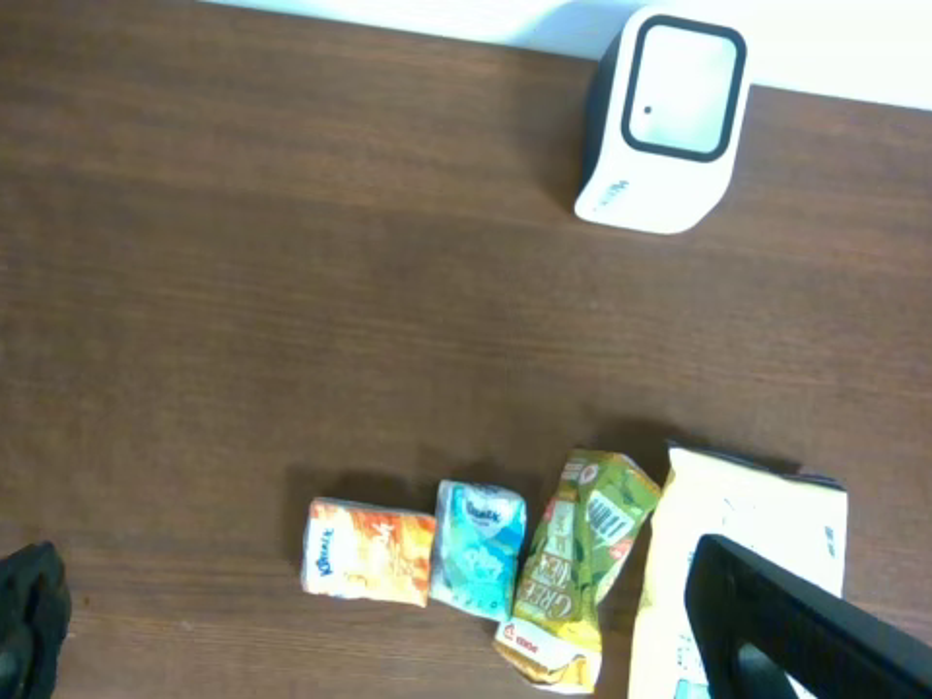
Measured against the claw, the small teal packet @ x=482, y=511 lies right.
The side of the gripper that the green packet @ x=606, y=496 is on is the right.
